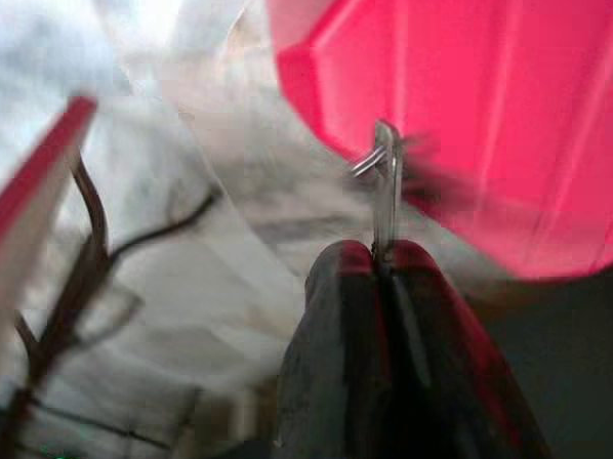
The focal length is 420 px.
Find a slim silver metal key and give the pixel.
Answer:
[385,191]

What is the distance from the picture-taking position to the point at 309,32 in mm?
199

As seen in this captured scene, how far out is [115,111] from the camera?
689 mm

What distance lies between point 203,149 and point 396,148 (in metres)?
0.646

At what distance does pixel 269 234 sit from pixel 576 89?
67.1 centimetres

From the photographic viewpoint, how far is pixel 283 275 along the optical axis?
2.831 feet

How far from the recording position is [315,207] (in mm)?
796

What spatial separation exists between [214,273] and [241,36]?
1.484 ft

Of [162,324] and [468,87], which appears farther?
[162,324]

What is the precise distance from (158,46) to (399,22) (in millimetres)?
551

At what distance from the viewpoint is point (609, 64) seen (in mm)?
181

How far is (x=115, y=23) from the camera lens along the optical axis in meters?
0.597

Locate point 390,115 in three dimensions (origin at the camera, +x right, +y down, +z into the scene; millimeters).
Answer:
(42, -58, 204)

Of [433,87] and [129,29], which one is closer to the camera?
[433,87]

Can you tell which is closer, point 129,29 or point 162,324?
point 129,29

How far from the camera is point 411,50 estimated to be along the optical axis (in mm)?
184

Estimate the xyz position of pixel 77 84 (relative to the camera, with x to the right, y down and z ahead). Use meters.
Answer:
(-0.373, -0.236, 0.659)

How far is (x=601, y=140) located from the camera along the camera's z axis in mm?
210
